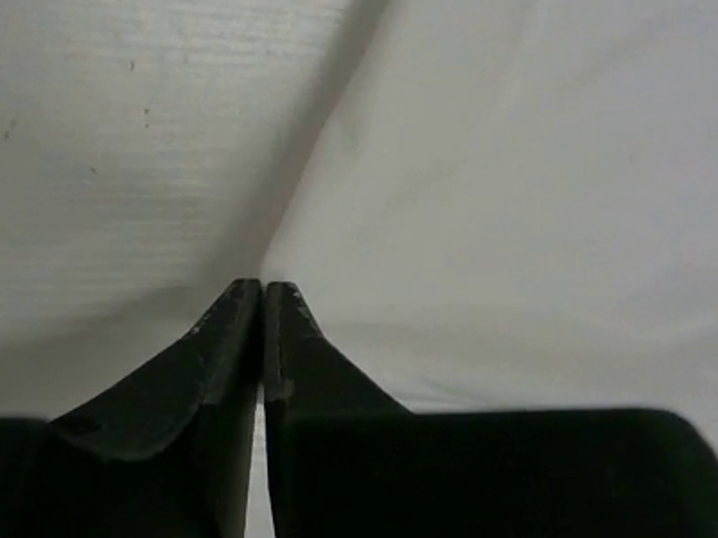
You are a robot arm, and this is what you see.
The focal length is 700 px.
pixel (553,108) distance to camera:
21 centimetres
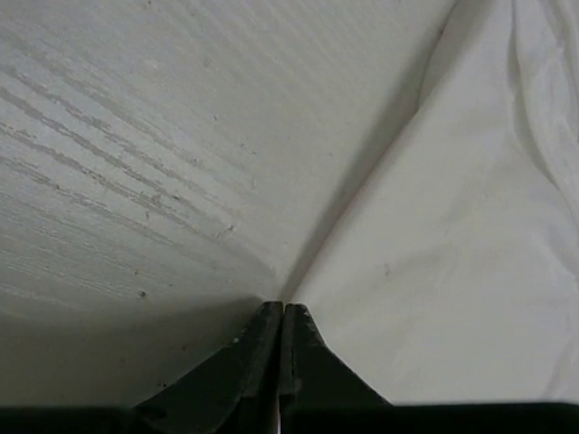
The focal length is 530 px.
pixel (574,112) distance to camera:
28 centimetres
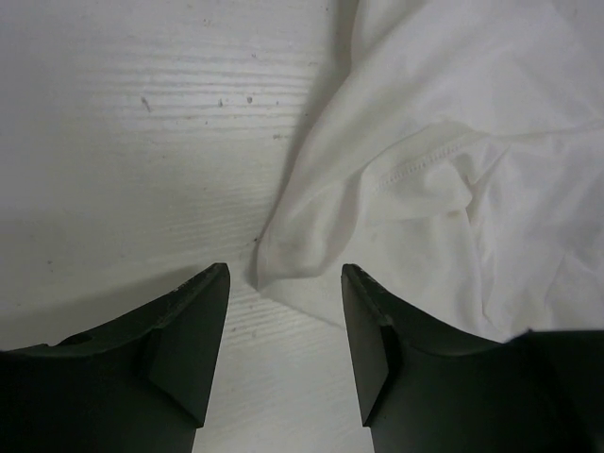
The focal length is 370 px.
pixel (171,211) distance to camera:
15 centimetres
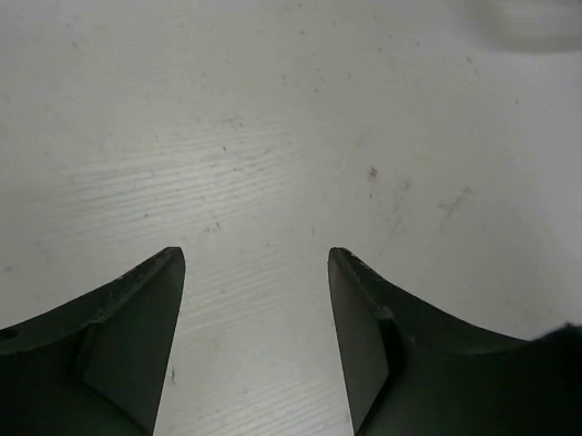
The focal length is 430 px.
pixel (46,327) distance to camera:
8 centimetres
